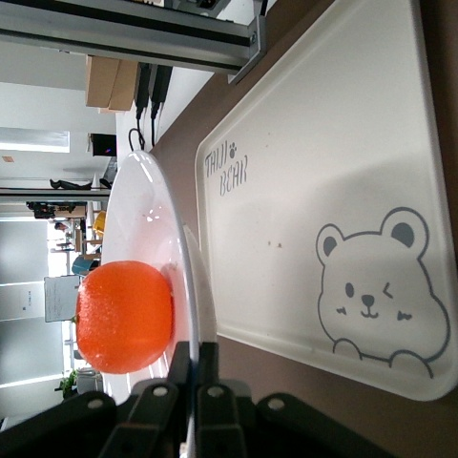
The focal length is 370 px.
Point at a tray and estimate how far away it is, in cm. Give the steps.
Position in the image: (335, 191)
Opposite edges: (297, 41), (346, 377)
Span in pixels = sqrt((346 - 297)^2 + (377 - 41)^2) = 340 px
Actual span: about 26.9 cm
Distance from the camera = focal length * actual span / span in pixels = 370 * 26.9 / 340 = 29.3 cm
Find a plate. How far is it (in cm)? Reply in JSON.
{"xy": [155, 229], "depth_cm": 25.4}
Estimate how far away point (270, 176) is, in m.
0.371
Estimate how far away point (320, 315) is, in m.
0.304
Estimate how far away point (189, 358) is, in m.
0.144
